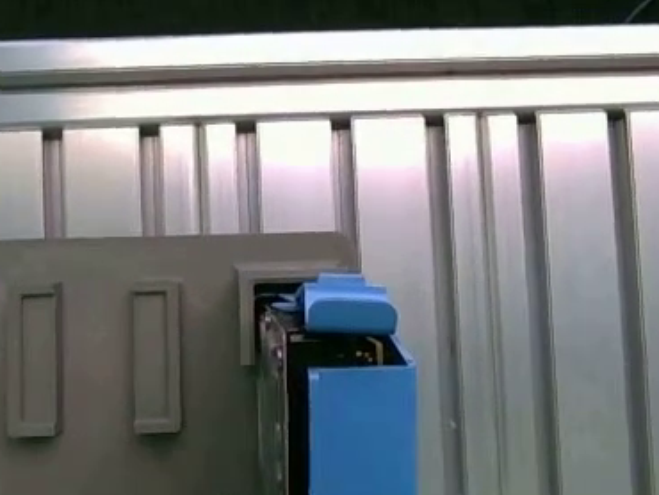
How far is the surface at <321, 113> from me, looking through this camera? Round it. Around 12 inches.
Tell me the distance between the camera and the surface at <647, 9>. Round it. About 46 inches from the camera.
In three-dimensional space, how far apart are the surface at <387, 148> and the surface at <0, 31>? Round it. ~37 inches
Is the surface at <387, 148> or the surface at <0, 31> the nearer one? The surface at <387, 148> is nearer the lens.
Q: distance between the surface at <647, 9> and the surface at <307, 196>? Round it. That's roughly 43 inches.
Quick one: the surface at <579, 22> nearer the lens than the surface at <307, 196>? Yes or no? no
